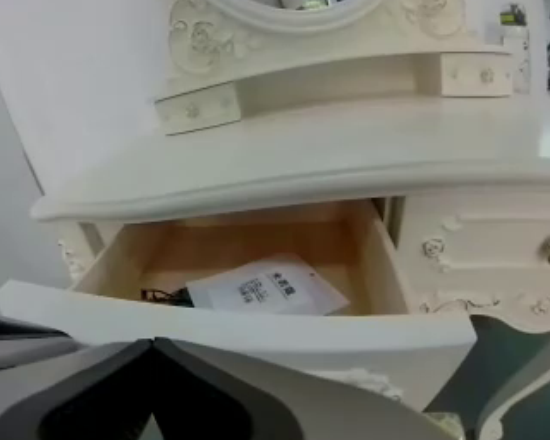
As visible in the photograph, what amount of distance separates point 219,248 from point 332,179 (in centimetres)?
20.8

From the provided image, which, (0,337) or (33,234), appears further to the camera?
(33,234)

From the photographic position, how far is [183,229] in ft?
1.418

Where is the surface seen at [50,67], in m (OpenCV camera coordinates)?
(-0.627, -0.484, 0.508)

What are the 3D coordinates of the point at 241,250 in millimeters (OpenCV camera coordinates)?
(-47, 43, 378)

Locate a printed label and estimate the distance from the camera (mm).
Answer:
(268, 289), 303 mm

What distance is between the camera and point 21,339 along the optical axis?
0.083 metres

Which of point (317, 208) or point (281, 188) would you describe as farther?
point (317, 208)

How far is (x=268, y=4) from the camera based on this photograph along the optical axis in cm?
47.0

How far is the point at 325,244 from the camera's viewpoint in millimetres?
377

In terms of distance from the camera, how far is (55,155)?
2.172ft

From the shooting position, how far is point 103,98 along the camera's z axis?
1.880ft

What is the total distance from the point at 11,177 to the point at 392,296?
109.5cm

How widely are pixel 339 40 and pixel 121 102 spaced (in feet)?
1.831

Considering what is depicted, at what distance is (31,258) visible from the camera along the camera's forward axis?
26.83 inches

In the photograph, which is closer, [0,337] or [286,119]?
[0,337]

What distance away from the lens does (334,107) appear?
0.482 m

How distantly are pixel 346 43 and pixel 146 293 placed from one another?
0.593 metres
